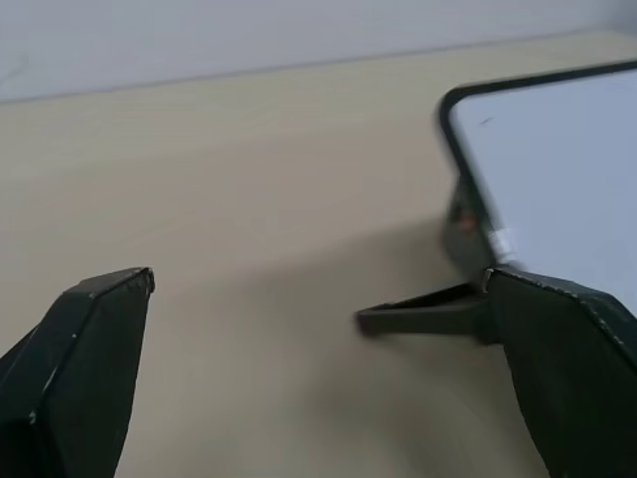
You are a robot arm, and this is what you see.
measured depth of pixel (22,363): 6 centimetres
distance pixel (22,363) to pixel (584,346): 7 centimetres
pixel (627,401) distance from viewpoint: 7 centimetres
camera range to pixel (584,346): 7 centimetres
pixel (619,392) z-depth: 7 centimetres
